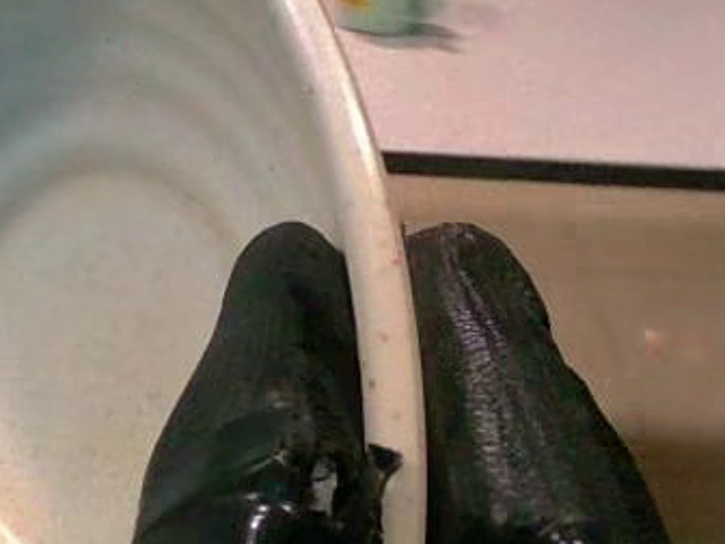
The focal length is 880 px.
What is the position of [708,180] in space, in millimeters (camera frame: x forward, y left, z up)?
(570, -220, 60)

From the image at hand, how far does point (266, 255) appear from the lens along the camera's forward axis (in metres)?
0.077

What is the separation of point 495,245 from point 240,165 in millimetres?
42

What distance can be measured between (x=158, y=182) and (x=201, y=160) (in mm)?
10

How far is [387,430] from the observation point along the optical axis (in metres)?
0.066

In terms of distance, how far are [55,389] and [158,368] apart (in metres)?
0.021

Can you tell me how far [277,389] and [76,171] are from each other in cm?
8.0

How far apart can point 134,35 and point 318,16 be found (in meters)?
0.052

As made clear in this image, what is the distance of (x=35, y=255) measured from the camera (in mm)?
136

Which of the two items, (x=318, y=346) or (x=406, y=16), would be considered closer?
(x=318, y=346)

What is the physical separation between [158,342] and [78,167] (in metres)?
0.029

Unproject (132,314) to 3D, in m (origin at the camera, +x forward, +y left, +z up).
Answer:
(0.128, 0.034, -0.006)

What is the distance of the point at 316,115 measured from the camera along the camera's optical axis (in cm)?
6.9

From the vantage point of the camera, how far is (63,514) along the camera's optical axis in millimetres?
134

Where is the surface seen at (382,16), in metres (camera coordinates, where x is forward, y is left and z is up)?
(0.771, -0.018, 0.230)

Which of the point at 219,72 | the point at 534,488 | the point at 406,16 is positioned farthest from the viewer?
the point at 406,16

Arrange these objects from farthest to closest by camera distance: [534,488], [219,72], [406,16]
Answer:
[406,16] → [219,72] → [534,488]

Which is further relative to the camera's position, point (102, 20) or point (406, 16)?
point (406, 16)

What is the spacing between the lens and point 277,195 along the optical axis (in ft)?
0.342

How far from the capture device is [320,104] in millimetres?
69

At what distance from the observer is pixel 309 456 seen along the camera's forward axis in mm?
60

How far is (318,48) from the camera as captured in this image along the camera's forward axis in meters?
0.069
